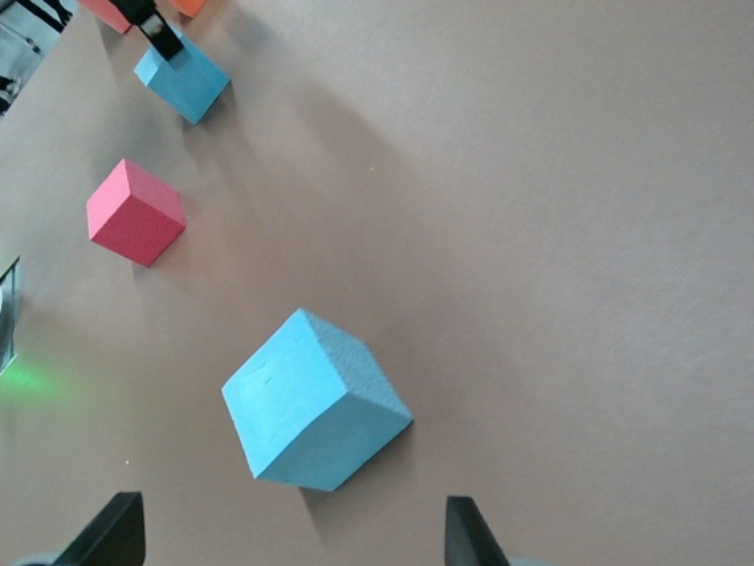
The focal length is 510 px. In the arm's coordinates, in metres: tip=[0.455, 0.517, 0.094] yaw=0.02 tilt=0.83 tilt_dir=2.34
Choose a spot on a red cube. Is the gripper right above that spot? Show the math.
Red cube: pixel (137, 212)
Going straight down, the gripper lands at: (439, 523)
Gap right in the image ≈ -0.234 m
Gap up in the image ≈ 0.263 m
Image right, in the arm's axes = (cos(yaw), sin(yaw)) = (cos(0.02), sin(0.02)) = (1.000, 0.020)
Image up, in the arm's axes = (-sin(yaw), cos(yaw)) = (-0.020, 1.000)
Move = gap right × image right + gap up × image up = -0.234 × (1.000, 0.020) + 0.263 × (-0.020, 1.000) = (-0.239, 0.258) m
Target = tip + move = (0.455, 0.517) + (-0.239, 0.258) = (0.216, 0.775) m
Length of the move = √((-0.239)² + 0.258²) = 0.352 m
Lined up (within 0.02 m)? 0.352 ≥ 0.02, so no
